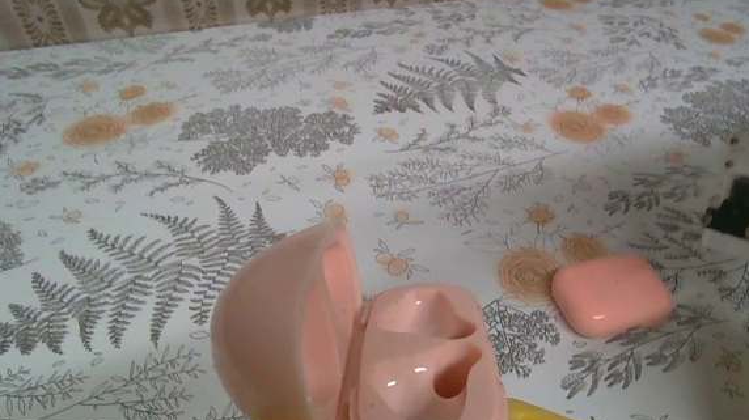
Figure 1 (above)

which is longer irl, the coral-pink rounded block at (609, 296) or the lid The coral-pink rounded block.
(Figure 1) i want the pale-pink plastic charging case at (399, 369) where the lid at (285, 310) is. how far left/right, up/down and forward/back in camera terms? Left: 1.2 cm, then up: 1.0 cm, then back: 1.4 cm.
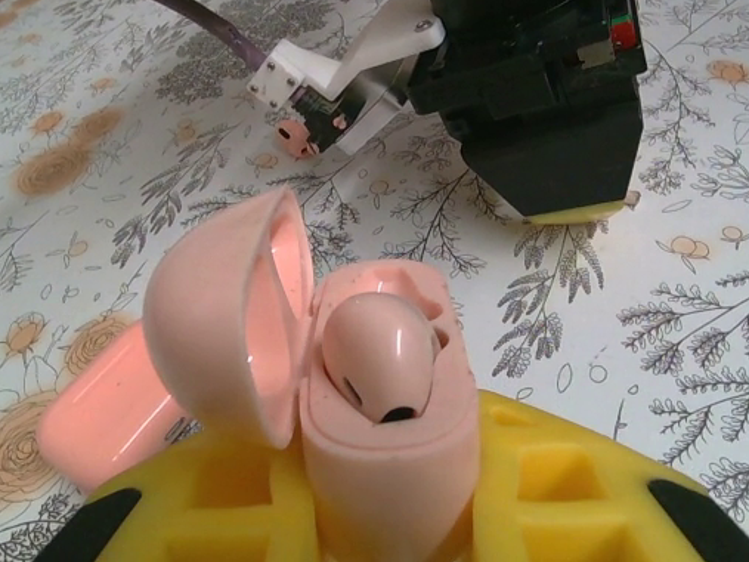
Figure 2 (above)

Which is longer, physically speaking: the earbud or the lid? The lid.
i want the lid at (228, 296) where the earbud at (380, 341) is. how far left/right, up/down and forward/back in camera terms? Right: 1.5 cm, then down: 0.5 cm, then forward: 0.4 cm.
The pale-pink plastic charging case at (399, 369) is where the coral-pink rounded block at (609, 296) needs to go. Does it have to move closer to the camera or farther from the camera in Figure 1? Closer.
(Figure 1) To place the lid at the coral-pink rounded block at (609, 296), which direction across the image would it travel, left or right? Right.
